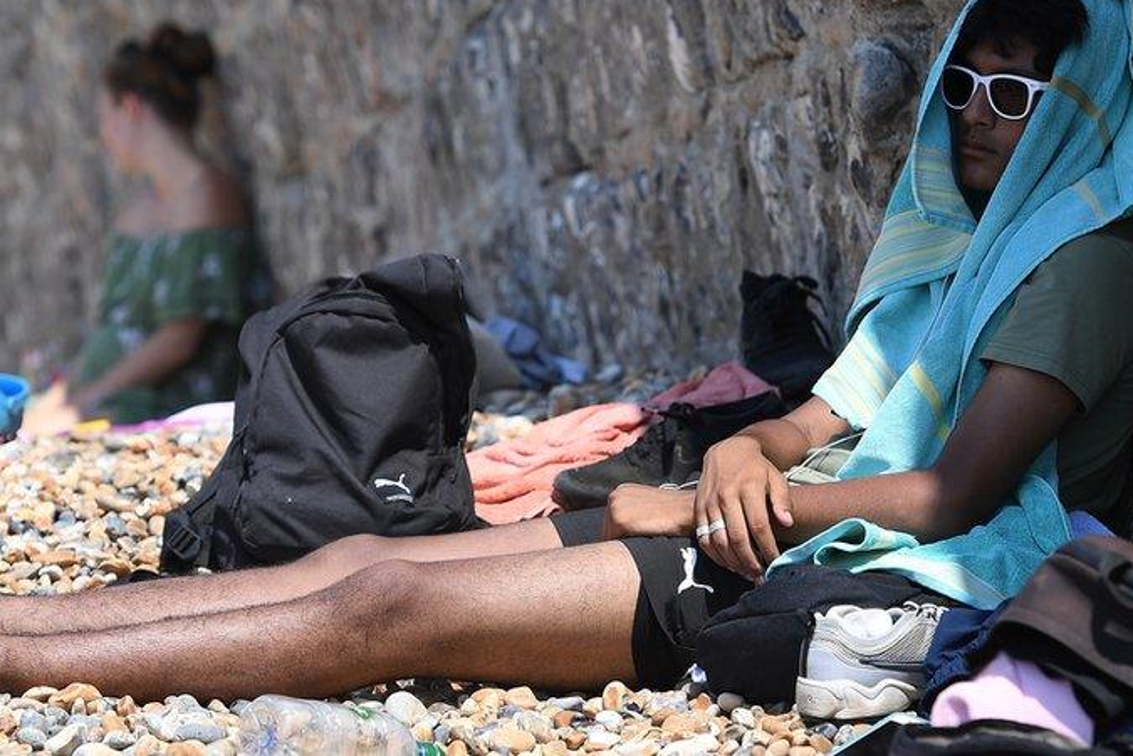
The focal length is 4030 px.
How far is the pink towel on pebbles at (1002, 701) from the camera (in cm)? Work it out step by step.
Edge pixels: (932, 705), (1094, 726)
Actual size parallel to the image plane ≈ 20.2 cm
Size in pixels = √((1094 − 932)² + (726 − 705)²) = 163 px
Depth = focal length × actual size / size in pixels = 4030 × 20.2 / 163 = 499.4 cm
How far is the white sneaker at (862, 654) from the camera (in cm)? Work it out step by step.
Edge pixels: (795, 709), (947, 610)
Actual size parallel to the image plane ≈ 25.5 cm
Size in pixels = √((947 − 795)² + (709 − 610)²) = 181 px
Depth = focal length × actual size / size in pixels = 4030 × 25.5 / 181 = 567.8 cm
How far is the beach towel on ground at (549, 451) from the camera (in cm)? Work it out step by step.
Edge pixels: (473, 495), (649, 418)
Actual size parallel to the image plane ≈ 39.4 cm
Size in pixels = √((649 − 473)² + (495 − 418)²) = 192 px
Depth = focal length × actual size / size in pixels = 4030 × 39.4 / 192 = 827.0 cm
